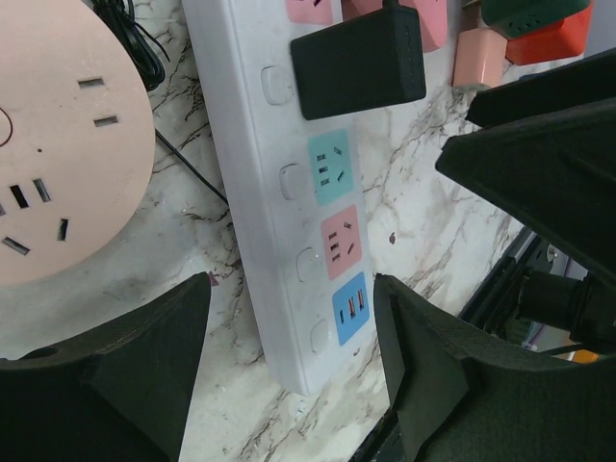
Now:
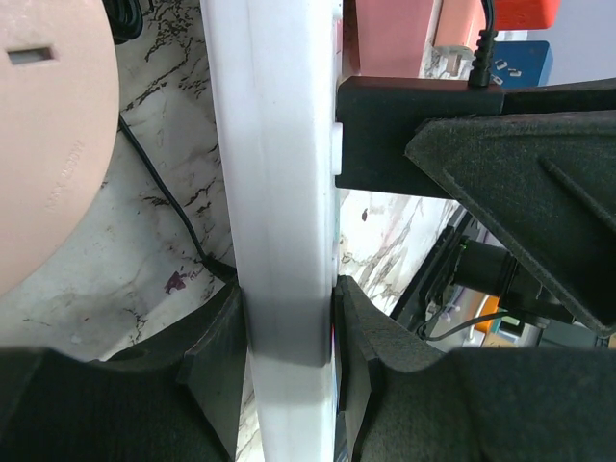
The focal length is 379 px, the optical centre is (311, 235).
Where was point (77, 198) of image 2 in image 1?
[129, 203]
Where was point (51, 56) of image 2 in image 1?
[117, 121]
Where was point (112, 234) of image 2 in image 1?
[162, 238]
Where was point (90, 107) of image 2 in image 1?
[138, 148]
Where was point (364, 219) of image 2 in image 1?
[392, 242]
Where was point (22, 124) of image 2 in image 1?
[100, 159]
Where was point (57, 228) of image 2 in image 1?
[117, 221]
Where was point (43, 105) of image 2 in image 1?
[111, 148]
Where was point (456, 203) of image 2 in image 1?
[513, 233]
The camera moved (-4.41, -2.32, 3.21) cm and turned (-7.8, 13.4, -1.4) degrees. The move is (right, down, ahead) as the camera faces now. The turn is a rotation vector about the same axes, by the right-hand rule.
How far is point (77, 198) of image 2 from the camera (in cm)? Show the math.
Same point in image 1: (129, 203)
Lens distortion: small
Corrected for the turn = (129, 203) rotated by (7.8, -13.4, 1.4) degrees = (-1, 134)
Disparity in x = -1 − 77 = -78 px
Pixels from centre = -1 − 311 = -312 px
Depth = (focal length × move right − pixels from centre × move ahead) / disparity = (379 × (-4.41) − (-312) × 3.21) / (-78) = (-1671.39 − (-1001.52)) / (-78) = -669.87 / (-78) = 8.6 cm
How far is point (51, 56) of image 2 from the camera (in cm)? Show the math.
Same point in image 1: (117, 121)
Lens distortion: small
Corrected for the turn = (117, 121) rotated by (7.8, -13.4, 1.4) degrees = (-26, 28)
Disparity in x = -26 − 51 = -77 px
Pixels from centre = -26 − 311 = -337 px
Depth = (focal length × move right − pixels from centre × move ahead) / disparity = (379 × (-4.41) − (-337) × 3.21) / (-77) = (-1671.39 − (-1081.77)) / (-77) = -589.62 / (-77) = 7.7 cm
